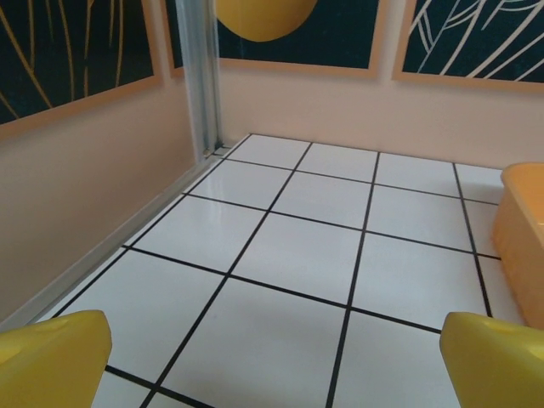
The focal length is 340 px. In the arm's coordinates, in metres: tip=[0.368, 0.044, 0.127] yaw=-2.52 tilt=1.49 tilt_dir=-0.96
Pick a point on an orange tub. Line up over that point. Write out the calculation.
Orange tub: at (518, 231)
Going straight down, the gripper lands: below the image
Offset right in the image ≈ 0.187 m
Offset up in the image ≈ 0.142 m
Image right, in the arm's axes = (cos(yaw), sin(yaw)) = (cos(-2.52), sin(-2.52)) = (-0.813, -0.582)
Image up, in the arm's axes = (-sin(yaw), cos(yaw)) = (0.582, -0.813)
Move = offset right × image right + offset up × image up = 0.187 × (-0.813, -0.582) + 0.142 × (0.582, -0.813) = (-0.069, -0.224) m
New position = tip + move = (0.368, 0.044) + (-0.069, -0.224) = (0.299, -0.180) m
Distance to move = √((-0.069)² + (-0.224)²) = 0.234 m
Lined up to begin with (within 0.02 m)? 0.234 ≥ 0.02, so no
